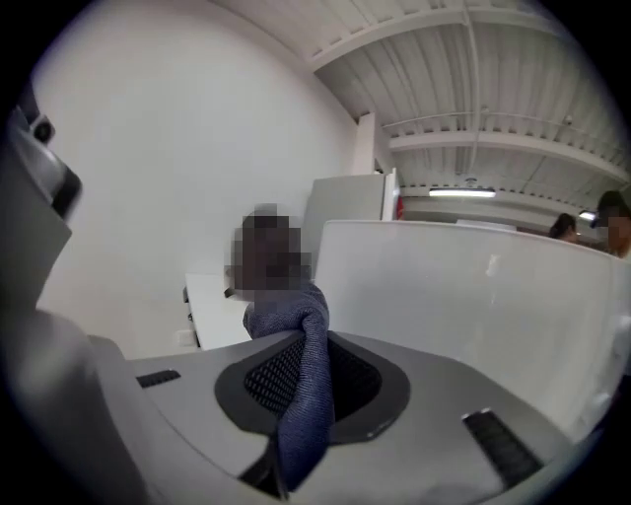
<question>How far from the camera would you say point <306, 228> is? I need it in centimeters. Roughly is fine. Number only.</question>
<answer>99</answer>
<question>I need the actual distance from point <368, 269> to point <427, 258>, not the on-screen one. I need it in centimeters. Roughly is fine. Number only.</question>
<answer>6</answer>
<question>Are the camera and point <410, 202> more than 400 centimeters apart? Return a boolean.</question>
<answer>False</answer>
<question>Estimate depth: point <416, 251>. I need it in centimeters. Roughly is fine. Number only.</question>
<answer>13</answer>
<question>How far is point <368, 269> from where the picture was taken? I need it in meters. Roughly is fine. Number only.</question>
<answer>0.16</answer>
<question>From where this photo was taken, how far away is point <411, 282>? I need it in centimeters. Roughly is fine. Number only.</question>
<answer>12</answer>
